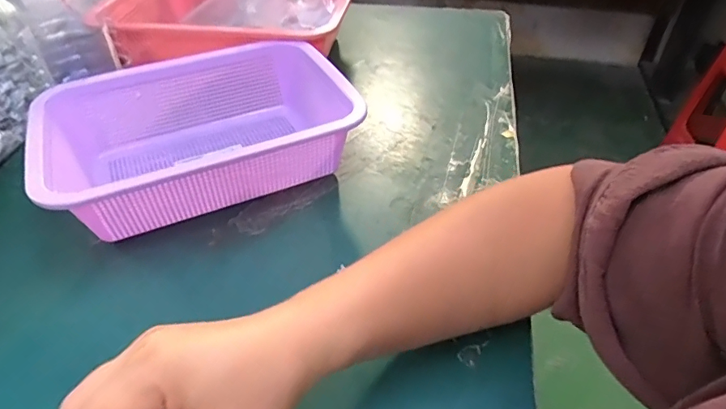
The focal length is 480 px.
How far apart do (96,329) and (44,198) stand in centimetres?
9.8

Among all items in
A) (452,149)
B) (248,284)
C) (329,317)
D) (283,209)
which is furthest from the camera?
(452,149)

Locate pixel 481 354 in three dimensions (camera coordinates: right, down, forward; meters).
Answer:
(0.078, 0.098, 0.317)

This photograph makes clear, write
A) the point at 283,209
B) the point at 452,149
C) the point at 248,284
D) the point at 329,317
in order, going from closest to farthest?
the point at 329,317 < the point at 248,284 < the point at 283,209 < the point at 452,149

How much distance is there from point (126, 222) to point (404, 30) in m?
0.467

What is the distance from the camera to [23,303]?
0.355 m

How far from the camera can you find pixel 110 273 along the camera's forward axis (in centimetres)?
37.5

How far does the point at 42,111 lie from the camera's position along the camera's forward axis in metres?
0.418

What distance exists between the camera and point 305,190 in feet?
1.439

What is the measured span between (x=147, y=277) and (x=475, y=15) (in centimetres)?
58.6

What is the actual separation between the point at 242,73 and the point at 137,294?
26.2 centimetres

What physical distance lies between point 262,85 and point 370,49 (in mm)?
178

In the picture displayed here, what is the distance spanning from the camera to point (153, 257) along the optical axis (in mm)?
386

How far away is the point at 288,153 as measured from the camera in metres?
0.401

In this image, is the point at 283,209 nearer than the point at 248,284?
No

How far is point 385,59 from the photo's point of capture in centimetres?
62.4

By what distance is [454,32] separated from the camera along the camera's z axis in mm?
668

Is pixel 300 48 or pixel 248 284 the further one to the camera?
pixel 300 48

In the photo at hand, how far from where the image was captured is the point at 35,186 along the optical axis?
1.122 feet

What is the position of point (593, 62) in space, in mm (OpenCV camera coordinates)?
(1027, -634, 2149)

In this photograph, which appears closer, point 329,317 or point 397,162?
point 329,317

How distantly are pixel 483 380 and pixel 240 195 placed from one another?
0.246 metres

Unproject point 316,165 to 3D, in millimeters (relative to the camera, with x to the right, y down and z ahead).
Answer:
(-41, -35, 427)
